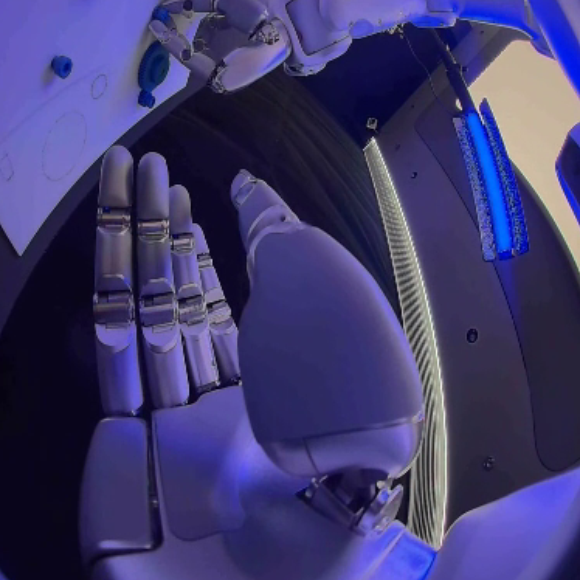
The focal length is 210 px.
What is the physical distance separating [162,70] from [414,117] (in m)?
3.067

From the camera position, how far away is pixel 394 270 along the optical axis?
202.5 centimetres

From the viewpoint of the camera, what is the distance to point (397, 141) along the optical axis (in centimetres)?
231.6

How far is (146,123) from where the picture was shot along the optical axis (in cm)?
26.1

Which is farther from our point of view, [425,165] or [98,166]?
[425,165]

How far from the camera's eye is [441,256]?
1.629 metres

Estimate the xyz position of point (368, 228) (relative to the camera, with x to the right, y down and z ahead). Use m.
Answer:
(0.709, -0.422, 1.777)

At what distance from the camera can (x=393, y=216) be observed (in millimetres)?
2222

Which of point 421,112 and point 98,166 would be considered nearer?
point 98,166

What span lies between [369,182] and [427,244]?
3.682 feet

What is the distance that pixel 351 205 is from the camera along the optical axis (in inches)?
63.63

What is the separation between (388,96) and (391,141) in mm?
558

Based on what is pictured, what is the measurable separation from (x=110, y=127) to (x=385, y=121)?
137.77 inches

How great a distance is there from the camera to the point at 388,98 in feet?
7.559

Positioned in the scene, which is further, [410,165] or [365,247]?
[410,165]

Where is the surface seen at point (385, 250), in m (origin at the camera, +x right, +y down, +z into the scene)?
(0.982, -0.302, 2.019)

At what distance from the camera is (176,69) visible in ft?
0.769

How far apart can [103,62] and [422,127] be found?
2963mm

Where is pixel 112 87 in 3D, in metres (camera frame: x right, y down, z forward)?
(-0.191, -0.178, 0.127)

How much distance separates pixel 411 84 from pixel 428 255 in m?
2.083

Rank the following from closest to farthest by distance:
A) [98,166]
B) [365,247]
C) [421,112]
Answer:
1. [98,166]
2. [365,247]
3. [421,112]

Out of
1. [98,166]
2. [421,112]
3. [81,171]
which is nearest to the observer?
[81,171]

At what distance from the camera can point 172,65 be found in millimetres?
220
